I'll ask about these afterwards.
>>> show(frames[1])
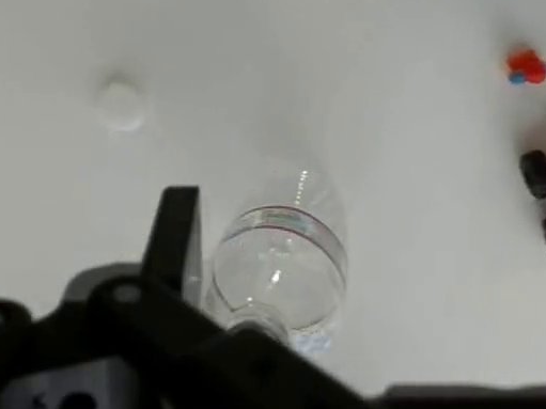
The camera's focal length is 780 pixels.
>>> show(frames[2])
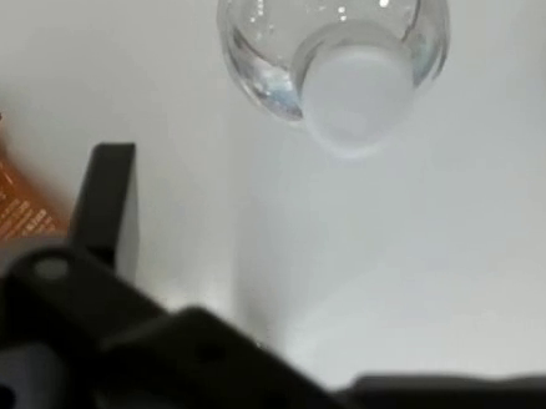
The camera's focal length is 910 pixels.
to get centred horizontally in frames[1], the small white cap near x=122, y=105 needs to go right.
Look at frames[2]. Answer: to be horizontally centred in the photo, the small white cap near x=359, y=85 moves left.
